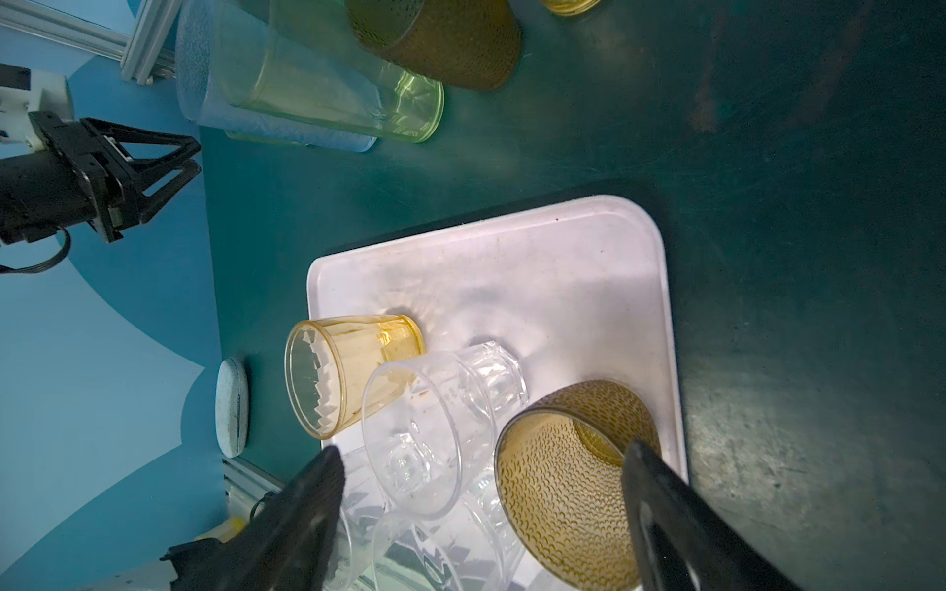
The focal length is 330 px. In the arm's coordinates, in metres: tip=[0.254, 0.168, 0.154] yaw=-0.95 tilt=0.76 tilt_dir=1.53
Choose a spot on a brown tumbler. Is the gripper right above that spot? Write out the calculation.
Brown tumbler: pixel (455, 42)
Where the gripper would land: (609, 350)
Error right in the image ≈ -0.065 m
Error up in the image ≈ 0.167 m
Image right, in the arm's axes = (cos(yaw), sin(yaw)) = (cos(-0.95), sin(-0.95)) = (0.582, -0.813)
Image up, in the arm's axes = (-sin(yaw), cos(yaw)) = (0.813, 0.582)
Move = error right · image right + error up · image up = -0.065 · (0.582, -0.813) + 0.167 · (0.813, 0.582) = (0.098, 0.150) m
Goal = tip + move = (0.254, 0.168) + (0.098, 0.150) = (0.352, 0.318) m
Length of the move = √(0.098² + 0.150²) = 0.179 m
Lined up (within 0.02 m)? 0.179 ≥ 0.02, so no
